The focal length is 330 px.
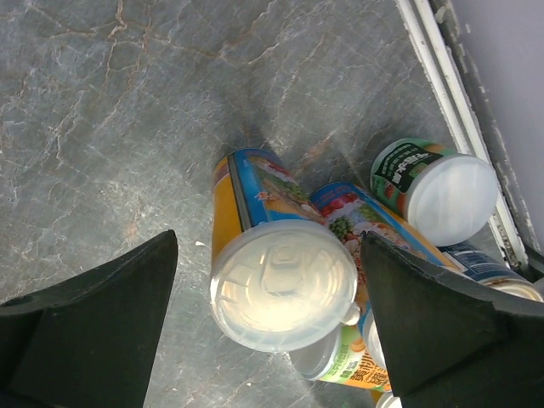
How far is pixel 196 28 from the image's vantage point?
22.2 centimetres

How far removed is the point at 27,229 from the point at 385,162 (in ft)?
0.94

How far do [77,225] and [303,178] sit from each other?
18.6 cm

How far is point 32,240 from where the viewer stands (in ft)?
0.85

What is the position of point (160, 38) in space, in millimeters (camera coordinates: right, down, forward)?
(-75, -112, 221)

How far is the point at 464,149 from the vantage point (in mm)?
351

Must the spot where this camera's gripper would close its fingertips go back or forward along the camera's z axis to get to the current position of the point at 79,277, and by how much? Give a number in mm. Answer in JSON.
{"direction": "back", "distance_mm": 56}

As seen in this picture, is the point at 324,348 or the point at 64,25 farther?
the point at 324,348

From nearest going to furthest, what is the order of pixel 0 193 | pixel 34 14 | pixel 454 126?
pixel 34 14
pixel 0 193
pixel 454 126

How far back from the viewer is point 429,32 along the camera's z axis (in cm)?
29.6

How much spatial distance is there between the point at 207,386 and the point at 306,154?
0.883 ft

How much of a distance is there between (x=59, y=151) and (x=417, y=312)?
0.25 m

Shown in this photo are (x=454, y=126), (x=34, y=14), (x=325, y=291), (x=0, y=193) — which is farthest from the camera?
(x=454, y=126)

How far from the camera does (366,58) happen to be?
0.815 feet

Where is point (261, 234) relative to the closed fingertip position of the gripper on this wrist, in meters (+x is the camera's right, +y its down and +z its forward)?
(-0.002, -0.005, -0.014)

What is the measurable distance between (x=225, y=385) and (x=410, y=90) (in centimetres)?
34.3

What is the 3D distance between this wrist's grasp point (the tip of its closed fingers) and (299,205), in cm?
3.0

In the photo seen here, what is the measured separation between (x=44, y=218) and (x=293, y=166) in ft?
0.65

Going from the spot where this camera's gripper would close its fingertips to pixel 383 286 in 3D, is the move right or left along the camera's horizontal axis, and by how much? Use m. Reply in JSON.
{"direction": "right", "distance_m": 0.042}

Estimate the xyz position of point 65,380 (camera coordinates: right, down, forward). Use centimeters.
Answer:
(-4.4, 3.8, 7.0)

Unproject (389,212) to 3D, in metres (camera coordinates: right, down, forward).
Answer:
(0.081, 0.005, 0.227)

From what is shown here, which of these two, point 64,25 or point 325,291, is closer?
point 325,291

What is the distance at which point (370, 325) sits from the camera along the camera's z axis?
16.7 cm

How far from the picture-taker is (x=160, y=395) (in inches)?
13.72

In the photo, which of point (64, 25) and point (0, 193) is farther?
point (0, 193)

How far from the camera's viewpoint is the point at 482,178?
223 millimetres

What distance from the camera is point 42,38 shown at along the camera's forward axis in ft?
0.69
